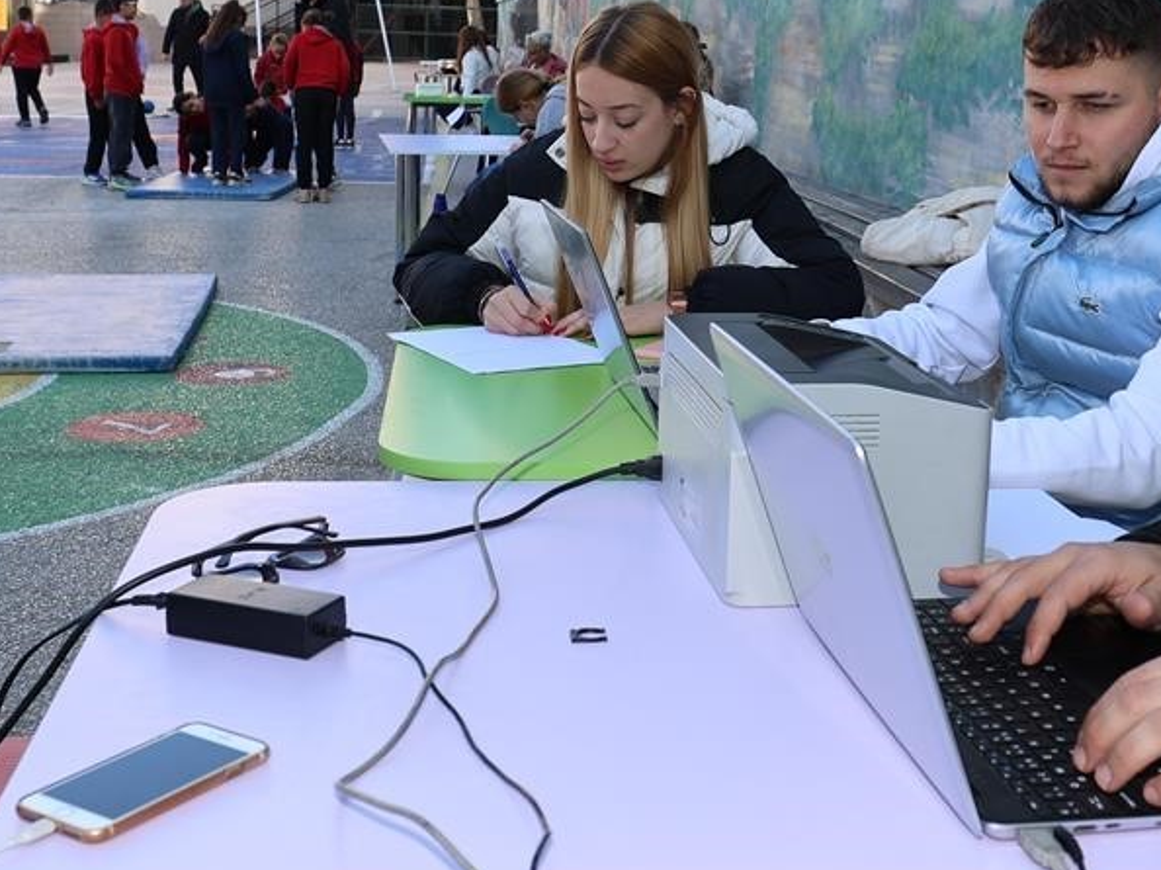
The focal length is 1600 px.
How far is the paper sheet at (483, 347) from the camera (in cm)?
273.2
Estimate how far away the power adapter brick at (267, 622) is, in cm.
157.8
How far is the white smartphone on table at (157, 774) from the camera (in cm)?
122.3
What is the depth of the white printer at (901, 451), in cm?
161.2
